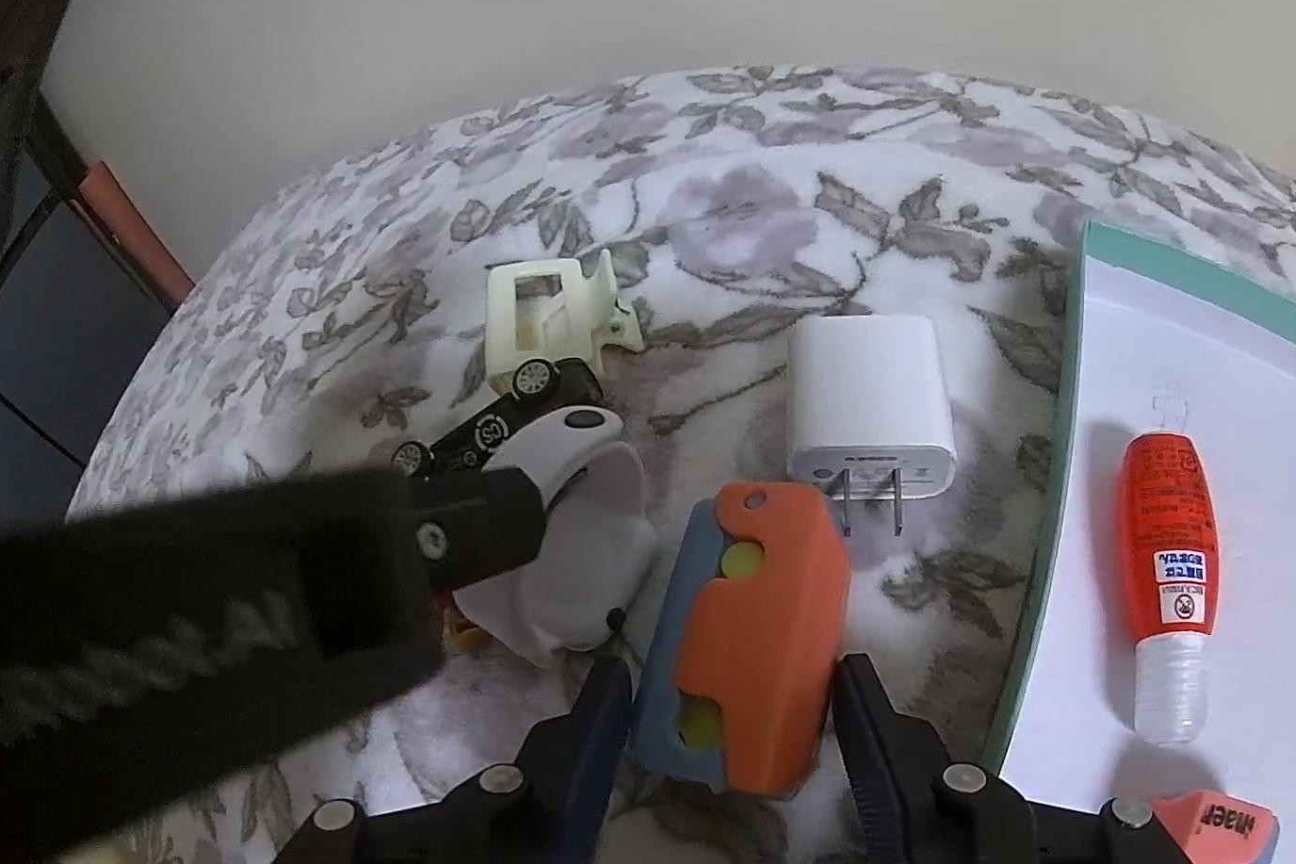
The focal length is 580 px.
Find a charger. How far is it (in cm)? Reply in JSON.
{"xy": [871, 415], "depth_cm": 13.2}
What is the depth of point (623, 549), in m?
0.144
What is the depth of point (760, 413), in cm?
17.0
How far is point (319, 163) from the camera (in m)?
0.471
